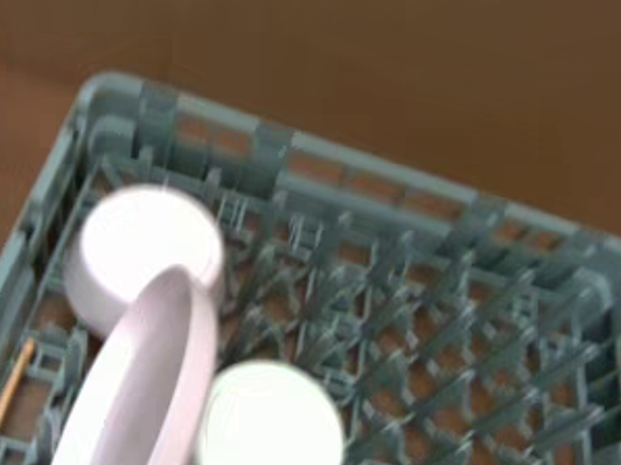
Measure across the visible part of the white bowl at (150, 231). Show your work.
Real size ≈ 10.9 cm
Edges: (66, 276), (219, 231)
Size in pixels = √((219 − 66)² + (276 − 231)²) = 159 px
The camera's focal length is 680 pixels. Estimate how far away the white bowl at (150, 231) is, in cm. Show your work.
Depth = focal length × real size / size in pixels = 680 × 10.9 / 159 = 46.6 cm
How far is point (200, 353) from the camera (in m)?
0.312
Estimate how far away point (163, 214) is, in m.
0.473
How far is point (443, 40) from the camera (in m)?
0.549
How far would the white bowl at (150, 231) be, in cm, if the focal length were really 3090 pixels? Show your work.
Depth = focal length × real size / size in pixels = 3090 × 10.9 / 159 = 211.8 cm
